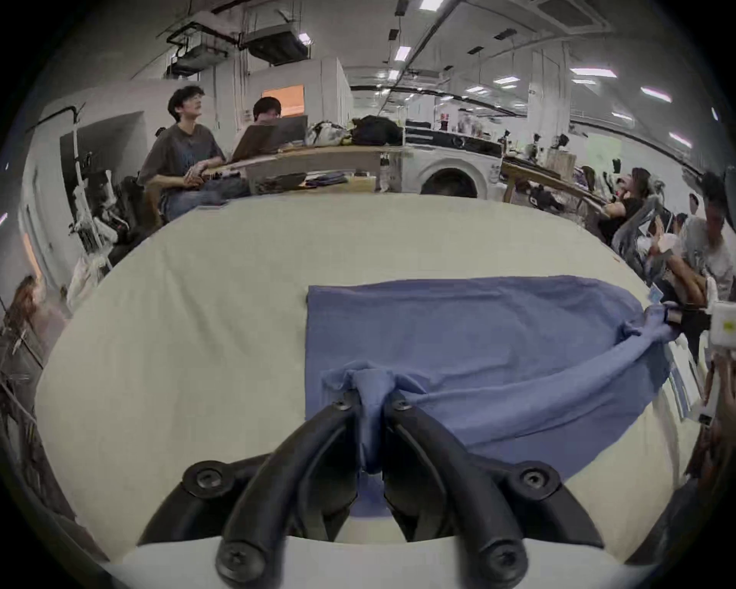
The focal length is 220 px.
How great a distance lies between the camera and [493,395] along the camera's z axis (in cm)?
15.8

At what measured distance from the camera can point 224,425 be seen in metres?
0.157

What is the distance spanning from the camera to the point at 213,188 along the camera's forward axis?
3.073 ft

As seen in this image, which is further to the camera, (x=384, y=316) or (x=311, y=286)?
(x=311, y=286)

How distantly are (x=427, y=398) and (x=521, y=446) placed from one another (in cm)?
9.8

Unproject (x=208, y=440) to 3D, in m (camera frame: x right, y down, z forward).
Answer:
(-0.154, 0.140, 0.142)

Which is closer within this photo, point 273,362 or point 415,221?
point 273,362

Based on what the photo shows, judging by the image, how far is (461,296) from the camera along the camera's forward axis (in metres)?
0.253

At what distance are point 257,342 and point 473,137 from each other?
4.243 ft

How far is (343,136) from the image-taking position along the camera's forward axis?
0.925m

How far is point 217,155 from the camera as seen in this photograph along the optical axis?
786 millimetres

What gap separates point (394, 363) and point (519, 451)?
139 mm

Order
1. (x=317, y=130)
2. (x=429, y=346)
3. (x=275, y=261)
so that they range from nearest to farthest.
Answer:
(x=429, y=346), (x=275, y=261), (x=317, y=130)

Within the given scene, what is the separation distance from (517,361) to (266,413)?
0.839 feet

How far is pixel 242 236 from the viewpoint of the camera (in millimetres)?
480

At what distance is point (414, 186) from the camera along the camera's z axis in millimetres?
1058

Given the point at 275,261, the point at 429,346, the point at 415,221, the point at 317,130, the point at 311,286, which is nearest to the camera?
the point at 429,346

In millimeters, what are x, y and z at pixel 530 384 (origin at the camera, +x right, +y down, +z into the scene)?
(158, 86, 163)

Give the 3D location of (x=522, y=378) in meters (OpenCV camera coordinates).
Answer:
(0.152, 0.082, 0.170)

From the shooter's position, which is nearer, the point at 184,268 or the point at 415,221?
the point at 184,268

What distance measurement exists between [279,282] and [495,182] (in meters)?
1.276

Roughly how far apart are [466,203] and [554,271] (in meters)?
0.476

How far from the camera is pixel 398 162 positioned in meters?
0.984
